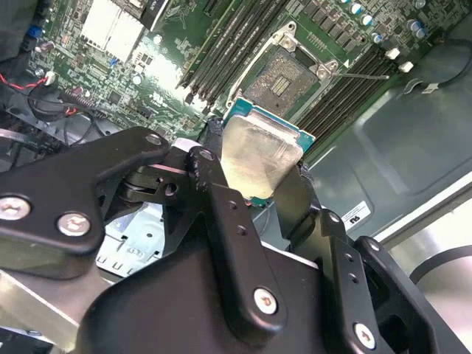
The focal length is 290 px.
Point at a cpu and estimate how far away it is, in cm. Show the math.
Location: (258, 158)
Endpoints: (224, 125), (287, 173)
Span in the image = sqrt((287 - 224)^2 + (173 - 125)^2) = 79 px
Real span: about 4.0 cm
Depth = focal length * real span / span in the image = 290 * 4.0 / 79 = 14.7 cm
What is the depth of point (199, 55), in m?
0.28
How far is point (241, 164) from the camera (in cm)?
14.6
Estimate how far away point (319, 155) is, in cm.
34.0
